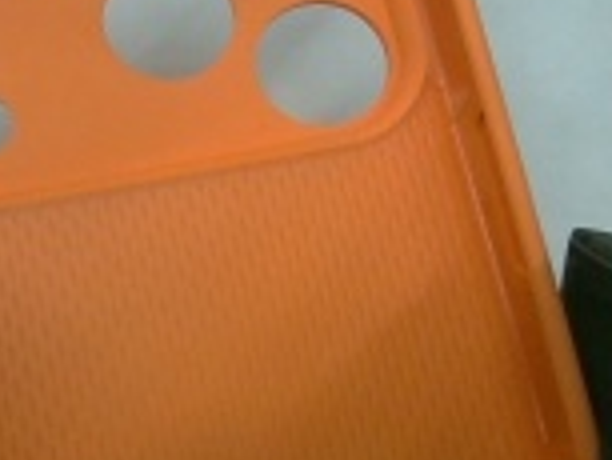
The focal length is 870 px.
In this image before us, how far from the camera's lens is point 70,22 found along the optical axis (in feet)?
0.33

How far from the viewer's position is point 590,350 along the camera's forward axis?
0.298 ft

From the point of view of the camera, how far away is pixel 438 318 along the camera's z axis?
0.317 ft

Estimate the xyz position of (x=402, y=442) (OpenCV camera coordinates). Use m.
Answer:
(0.009, 0.022, 0.094)

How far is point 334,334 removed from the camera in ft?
0.31

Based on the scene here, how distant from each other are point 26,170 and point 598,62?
0.11 m

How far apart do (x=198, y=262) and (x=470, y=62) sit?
0.117ft

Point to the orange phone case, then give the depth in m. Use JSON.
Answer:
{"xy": [218, 282], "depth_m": 0.095}

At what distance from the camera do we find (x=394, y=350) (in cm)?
9.6

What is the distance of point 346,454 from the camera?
9.2cm

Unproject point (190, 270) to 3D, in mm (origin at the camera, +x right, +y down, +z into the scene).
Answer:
(-13, 4, 94)

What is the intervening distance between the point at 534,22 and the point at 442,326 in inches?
3.53

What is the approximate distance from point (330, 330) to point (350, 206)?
14 mm

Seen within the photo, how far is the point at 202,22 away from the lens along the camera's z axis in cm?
15.9

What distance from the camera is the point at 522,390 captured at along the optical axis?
0.10m
